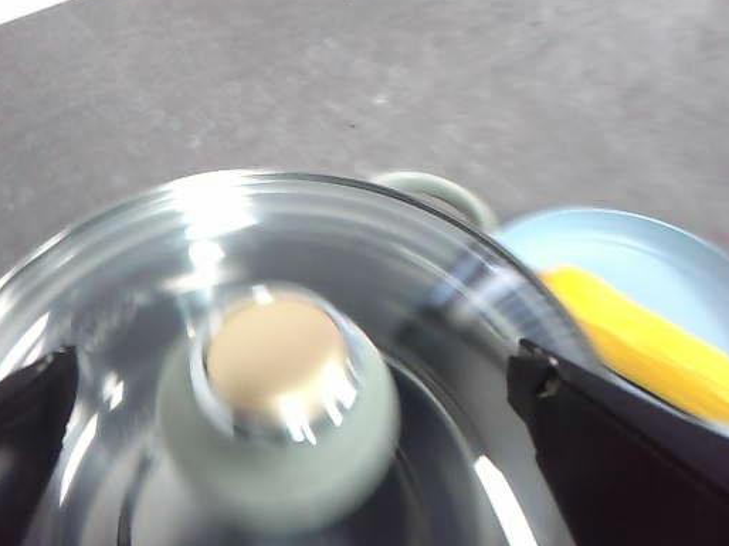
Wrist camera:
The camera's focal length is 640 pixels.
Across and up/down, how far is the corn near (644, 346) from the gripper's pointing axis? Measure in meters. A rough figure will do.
right by 0.19 meters, then down by 0.11 meters

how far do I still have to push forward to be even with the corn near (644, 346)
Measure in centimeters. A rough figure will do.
20 centimeters

